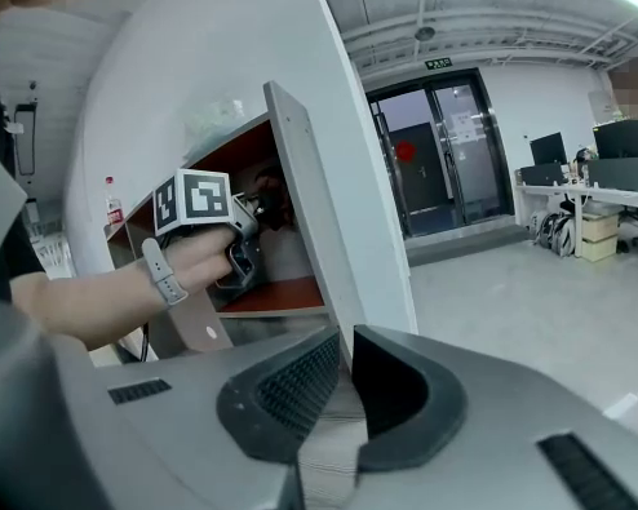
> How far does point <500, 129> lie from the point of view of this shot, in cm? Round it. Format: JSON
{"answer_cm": 174}
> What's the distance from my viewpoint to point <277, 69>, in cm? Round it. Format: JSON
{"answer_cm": 31}
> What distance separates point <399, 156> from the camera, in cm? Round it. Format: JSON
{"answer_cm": 270}
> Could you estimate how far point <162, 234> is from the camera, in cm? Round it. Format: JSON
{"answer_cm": 21}
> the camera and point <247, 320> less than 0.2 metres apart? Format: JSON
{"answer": false}
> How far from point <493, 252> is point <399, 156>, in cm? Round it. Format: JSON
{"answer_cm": 203}
